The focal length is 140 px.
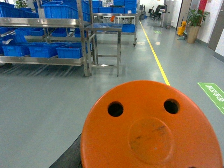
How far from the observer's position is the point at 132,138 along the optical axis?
0.071 meters

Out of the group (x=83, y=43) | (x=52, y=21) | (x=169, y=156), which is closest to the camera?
(x=169, y=156)

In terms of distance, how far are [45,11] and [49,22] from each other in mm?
129

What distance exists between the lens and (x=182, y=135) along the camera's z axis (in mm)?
70

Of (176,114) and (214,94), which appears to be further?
(214,94)

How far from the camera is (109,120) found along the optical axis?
7.7cm

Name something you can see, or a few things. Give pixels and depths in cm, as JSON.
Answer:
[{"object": "orange cap", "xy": [150, 130], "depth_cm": 7.2}]

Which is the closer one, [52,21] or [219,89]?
[52,21]

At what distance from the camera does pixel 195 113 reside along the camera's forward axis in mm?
75

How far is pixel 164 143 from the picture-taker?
0.225 ft

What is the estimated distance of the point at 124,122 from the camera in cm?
7.6

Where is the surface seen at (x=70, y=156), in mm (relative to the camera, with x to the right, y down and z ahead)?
(-24, 38, 76)

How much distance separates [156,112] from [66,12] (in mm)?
2082

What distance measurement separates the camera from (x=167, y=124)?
0.074 m

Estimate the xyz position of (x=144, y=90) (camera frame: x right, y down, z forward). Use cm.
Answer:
(1.8, 0.2, 8.5)

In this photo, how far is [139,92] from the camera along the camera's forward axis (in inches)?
3.34

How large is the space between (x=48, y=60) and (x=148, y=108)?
235.2 cm

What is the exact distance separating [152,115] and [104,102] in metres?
0.028
